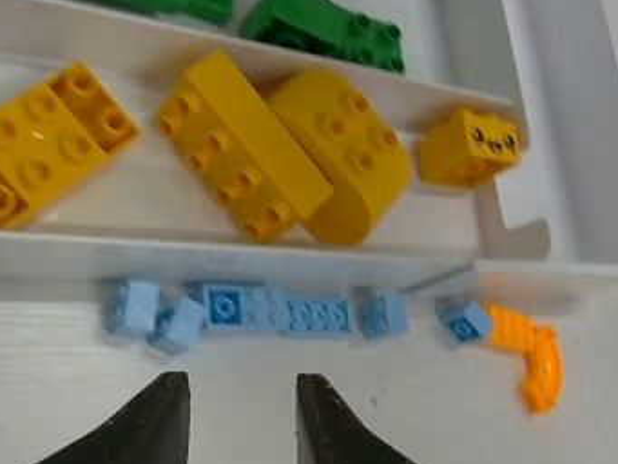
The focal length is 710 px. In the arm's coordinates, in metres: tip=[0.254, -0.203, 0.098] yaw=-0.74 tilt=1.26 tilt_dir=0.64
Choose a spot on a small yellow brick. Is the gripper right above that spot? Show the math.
Small yellow brick: pixel (473, 145)
Where the gripper would land: (117, 443)
Offset right in the image ~ 0.132 m
Offset up in the image ~ 0.126 m
Image right, in the arm's axes = (cos(yaw), sin(yaw)) = (cos(-0.74), sin(-0.74)) = (0.738, -0.674)
Image up, in the arm's axes = (-sin(yaw), cos(yaw)) = (0.674, 0.738)
Move = offset right * image right + offset up * image up = 0.132 * (0.738, -0.674) + 0.126 * (0.674, 0.738) = (0.182, 0.004) m
Target = tip + move = (0.254, -0.203) + (0.182, 0.004) = (0.436, -0.199) m
Length of the move = sqrt(0.182**2 + 0.004**2) = 0.182 m
Lined up (within 0.02 m)? 0.182 >= 0.02, so no
